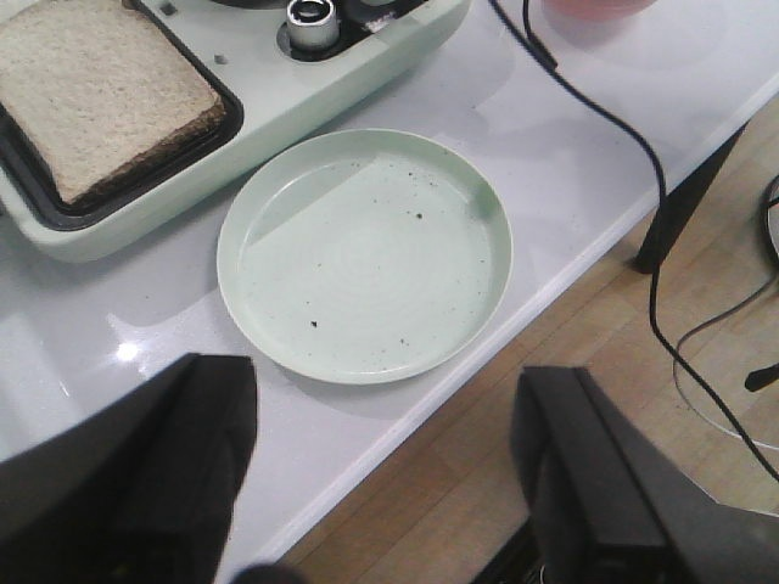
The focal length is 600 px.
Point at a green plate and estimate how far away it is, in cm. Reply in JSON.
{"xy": [363, 256], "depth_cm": 38.9}
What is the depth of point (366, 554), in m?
1.00
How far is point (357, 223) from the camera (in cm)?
40.1
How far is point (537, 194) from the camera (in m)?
0.41
